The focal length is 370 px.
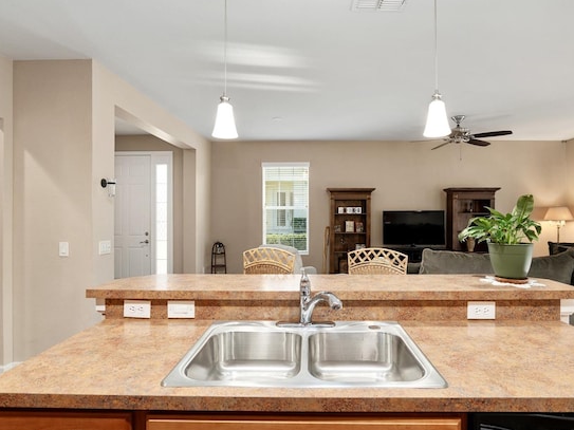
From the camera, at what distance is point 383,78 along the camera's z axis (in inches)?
143

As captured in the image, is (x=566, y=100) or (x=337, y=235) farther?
(x=337, y=235)

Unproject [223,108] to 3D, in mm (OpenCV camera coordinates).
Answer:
(-362, -614, 2158)

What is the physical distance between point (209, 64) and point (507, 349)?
3133 mm

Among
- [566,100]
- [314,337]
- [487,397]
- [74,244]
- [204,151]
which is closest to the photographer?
[487,397]

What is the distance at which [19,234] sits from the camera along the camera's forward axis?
3301 millimetres

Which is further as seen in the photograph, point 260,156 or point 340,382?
point 260,156

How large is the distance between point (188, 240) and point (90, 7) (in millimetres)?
4034

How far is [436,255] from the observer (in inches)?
130

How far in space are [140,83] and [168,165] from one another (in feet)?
8.33

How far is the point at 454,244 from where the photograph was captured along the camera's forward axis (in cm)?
639

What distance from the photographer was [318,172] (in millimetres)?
6822

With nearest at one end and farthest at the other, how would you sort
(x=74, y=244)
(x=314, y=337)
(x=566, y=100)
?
(x=314, y=337) → (x=74, y=244) → (x=566, y=100)

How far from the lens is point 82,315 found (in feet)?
10.8

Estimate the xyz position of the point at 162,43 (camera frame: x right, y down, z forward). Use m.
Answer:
(-0.97, -1.34, 2.97)

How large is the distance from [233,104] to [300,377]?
156 inches

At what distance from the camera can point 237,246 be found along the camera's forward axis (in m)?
6.92

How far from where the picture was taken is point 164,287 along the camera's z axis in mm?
1699

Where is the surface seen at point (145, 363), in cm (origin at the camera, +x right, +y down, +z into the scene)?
(-44, 46, 117)

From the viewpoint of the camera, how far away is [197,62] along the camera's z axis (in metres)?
3.32

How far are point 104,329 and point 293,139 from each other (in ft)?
18.4

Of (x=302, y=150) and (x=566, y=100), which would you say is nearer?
(x=566, y=100)

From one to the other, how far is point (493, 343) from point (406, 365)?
0.32 meters
